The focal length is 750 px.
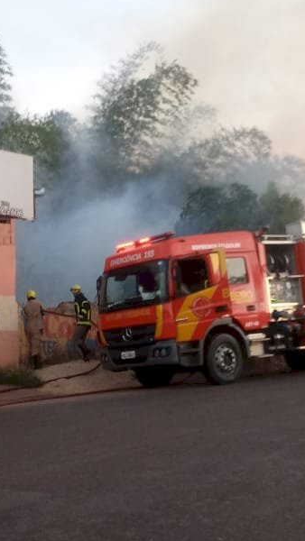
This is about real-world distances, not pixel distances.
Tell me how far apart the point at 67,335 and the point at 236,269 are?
20.8ft

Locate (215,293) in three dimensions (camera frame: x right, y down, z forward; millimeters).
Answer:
(1138, 419, 13724)

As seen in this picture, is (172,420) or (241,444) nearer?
(241,444)

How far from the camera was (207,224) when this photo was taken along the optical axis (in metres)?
44.2

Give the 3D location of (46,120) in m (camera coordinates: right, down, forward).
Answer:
(-7.69, -10.86, 55.17)

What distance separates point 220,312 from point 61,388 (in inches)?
143

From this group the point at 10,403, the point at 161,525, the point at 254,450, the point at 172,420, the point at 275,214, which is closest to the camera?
the point at 161,525

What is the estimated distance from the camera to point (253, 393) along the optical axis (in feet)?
37.6

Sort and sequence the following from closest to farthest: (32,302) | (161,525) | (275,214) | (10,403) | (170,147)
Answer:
1. (161,525)
2. (10,403)
3. (32,302)
4. (275,214)
5. (170,147)

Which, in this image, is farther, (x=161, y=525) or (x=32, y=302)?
(x=32, y=302)

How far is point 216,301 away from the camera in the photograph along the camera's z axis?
539 inches

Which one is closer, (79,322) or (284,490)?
(284,490)

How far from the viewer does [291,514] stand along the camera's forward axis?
4.34 meters

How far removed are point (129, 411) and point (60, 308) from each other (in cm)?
962

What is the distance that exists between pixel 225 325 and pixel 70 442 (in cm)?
687

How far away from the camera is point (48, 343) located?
18.8 metres

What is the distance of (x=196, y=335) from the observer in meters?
13.4

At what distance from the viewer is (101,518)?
4.38 meters

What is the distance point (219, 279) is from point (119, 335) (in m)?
2.14

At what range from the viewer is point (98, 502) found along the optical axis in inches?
188

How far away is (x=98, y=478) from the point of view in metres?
5.54

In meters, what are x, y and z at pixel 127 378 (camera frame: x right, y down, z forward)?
(-0.54, 2.36, 16.42)

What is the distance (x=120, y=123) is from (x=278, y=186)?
13447 millimetres
